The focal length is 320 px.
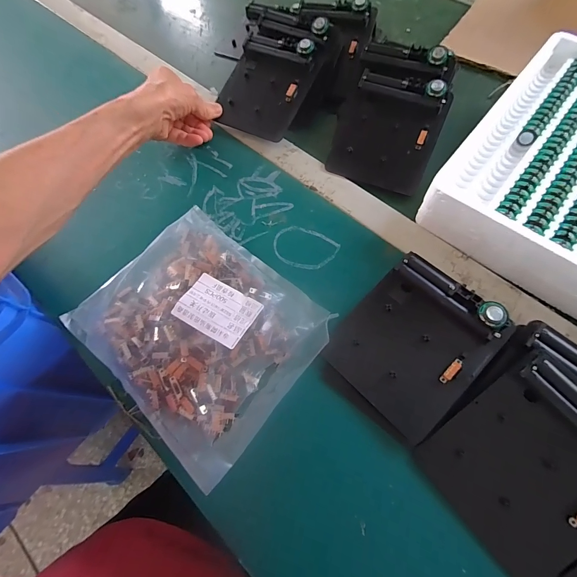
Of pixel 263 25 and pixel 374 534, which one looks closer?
pixel 374 534

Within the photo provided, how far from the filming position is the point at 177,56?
1.628 ft

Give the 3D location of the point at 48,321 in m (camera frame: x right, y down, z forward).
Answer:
(-0.259, 0.035, 0.343)

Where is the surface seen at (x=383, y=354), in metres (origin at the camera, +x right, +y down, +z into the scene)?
(0.085, 0.059, 0.284)

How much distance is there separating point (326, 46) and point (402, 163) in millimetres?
185

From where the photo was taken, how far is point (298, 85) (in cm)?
39.8

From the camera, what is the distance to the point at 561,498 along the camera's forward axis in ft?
0.746

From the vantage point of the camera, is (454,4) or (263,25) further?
(454,4)

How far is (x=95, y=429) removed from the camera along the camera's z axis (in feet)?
1.778

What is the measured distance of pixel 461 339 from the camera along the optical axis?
265 mm

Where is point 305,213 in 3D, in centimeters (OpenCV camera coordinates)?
(1.9, -8.4, 35.8)

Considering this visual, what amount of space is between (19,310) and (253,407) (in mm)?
251

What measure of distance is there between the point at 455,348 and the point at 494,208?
0.137m

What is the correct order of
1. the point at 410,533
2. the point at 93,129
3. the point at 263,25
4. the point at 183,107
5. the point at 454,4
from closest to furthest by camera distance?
the point at 410,533 < the point at 93,129 < the point at 183,107 < the point at 263,25 < the point at 454,4

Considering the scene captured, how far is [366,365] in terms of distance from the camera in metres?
0.285

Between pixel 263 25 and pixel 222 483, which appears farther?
pixel 263 25

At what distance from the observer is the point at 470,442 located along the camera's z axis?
0.812ft

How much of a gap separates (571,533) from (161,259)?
40.2cm

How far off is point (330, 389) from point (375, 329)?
2.68 inches

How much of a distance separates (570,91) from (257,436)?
1.578ft

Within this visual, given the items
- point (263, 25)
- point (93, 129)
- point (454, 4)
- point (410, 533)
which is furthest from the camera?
point (454, 4)

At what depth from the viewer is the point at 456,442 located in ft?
0.820

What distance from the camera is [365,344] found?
289 mm
